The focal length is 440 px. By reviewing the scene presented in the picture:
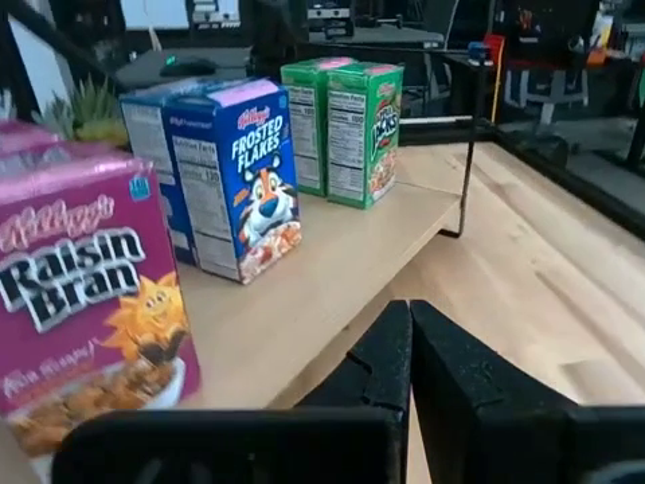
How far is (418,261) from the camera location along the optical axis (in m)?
0.42

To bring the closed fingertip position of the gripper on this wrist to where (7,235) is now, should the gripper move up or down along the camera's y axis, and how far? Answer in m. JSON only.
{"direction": "up", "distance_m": 0.021}

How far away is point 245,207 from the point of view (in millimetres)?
297

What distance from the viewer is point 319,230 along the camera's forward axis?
385 mm

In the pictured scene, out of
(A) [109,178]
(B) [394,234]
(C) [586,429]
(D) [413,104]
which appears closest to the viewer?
(C) [586,429]

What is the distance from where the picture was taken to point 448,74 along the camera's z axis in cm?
325.2

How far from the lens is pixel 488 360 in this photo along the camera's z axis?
0.07 meters

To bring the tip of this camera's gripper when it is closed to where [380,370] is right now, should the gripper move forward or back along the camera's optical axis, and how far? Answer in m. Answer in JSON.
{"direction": "back", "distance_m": 0.039}

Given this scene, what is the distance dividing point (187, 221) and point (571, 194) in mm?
473

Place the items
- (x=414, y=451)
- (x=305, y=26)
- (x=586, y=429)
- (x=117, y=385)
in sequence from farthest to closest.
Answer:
(x=305, y=26) > (x=414, y=451) > (x=117, y=385) > (x=586, y=429)

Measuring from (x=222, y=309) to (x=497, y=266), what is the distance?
0.26 meters

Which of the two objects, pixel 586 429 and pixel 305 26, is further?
pixel 305 26

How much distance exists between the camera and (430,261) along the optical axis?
416mm

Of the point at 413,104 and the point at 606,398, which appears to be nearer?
the point at 606,398

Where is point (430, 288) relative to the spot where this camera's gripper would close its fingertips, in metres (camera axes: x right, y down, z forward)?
(0.073, 0.022, 0.271)

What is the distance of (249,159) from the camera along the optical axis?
0.948 ft

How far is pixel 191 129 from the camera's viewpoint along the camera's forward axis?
0.885 ft

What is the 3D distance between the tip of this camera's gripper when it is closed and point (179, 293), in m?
0.13

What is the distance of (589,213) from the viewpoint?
19.25 inches

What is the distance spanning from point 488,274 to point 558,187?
25.5cm

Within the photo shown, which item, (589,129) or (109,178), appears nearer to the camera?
(109,178)

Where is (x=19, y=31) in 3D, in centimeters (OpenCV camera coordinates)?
(-40.9, -28.6, 64.1)

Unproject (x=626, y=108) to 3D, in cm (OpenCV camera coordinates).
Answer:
(287.0, -126.7, 382.1)

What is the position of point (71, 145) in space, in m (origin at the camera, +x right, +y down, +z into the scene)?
(-0.103, -0.040, 0.192)

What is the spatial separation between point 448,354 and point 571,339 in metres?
0.29

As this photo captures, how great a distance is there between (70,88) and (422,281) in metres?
0.57

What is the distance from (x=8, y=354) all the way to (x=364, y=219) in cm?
28.4
